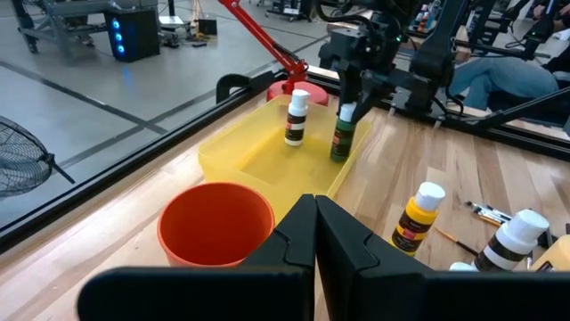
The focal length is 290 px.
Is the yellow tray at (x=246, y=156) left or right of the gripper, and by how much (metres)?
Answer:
left by 0.081 metres
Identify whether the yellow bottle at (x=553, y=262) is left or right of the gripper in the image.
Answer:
right
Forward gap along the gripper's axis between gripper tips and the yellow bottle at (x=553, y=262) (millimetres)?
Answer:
92 millimetres
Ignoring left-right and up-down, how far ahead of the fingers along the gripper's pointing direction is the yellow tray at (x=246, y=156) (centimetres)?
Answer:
37.1 centimetres
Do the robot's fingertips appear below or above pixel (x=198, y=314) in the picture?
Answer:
above
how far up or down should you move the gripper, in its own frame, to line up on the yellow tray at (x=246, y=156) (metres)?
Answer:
down by 0.102 metres
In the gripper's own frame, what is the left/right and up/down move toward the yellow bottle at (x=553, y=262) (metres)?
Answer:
right by 0.202 metres, then down by 0.097 metres
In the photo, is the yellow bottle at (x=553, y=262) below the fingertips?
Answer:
yes
